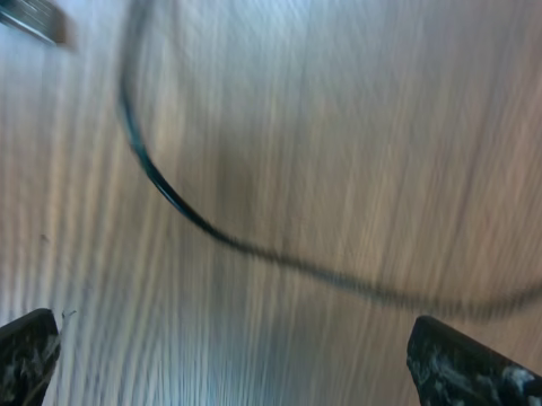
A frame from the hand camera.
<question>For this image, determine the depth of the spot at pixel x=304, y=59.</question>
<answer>Approximately 13.8 cm</answer>
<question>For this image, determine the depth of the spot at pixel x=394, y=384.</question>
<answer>Approximately 17.7 cm</answer>
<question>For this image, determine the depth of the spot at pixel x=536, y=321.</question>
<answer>Approximately 17.4 cm</answer>
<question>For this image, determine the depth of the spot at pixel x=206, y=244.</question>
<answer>Approximately 15.4 cm</answer>
